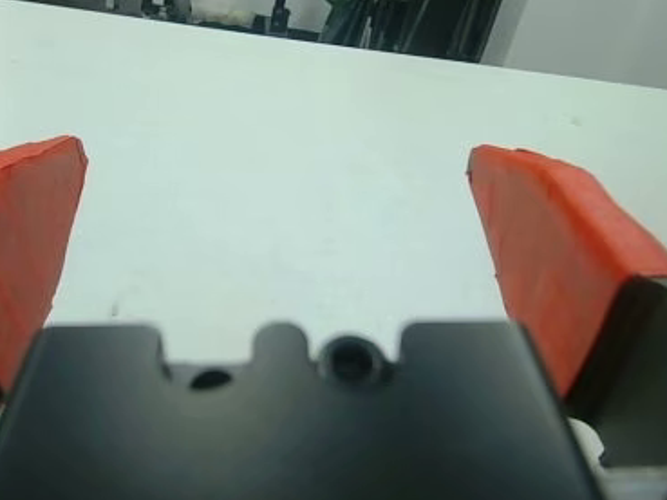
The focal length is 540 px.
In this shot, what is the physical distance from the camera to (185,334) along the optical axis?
204mm

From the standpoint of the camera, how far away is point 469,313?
0.268 m

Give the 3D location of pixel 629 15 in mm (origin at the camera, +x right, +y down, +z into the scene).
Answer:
(1568, -1249, 2951)

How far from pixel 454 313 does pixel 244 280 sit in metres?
0.100

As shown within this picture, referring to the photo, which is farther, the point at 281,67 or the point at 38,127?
the point at 281,67

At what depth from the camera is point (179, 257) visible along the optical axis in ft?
0.801

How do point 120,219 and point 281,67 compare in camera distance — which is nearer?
point 120,219

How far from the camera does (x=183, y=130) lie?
0.360 metres

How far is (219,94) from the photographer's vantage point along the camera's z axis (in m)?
0.439

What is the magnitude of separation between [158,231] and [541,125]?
467mm

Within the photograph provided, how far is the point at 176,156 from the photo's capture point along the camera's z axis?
0.327 meters

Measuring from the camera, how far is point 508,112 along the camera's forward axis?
0.609 m

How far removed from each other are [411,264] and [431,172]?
0.451ft

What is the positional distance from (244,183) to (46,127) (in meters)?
0.129

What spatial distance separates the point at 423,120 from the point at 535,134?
0.402 feet

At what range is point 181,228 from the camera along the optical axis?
262mm

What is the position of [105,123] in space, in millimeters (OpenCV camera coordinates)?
(-149, -83, 339)

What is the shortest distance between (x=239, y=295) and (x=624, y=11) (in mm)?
3379

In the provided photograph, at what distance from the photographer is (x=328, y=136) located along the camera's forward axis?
42.0cm

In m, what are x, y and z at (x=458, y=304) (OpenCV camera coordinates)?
(0.060, 0.026, 0.273)
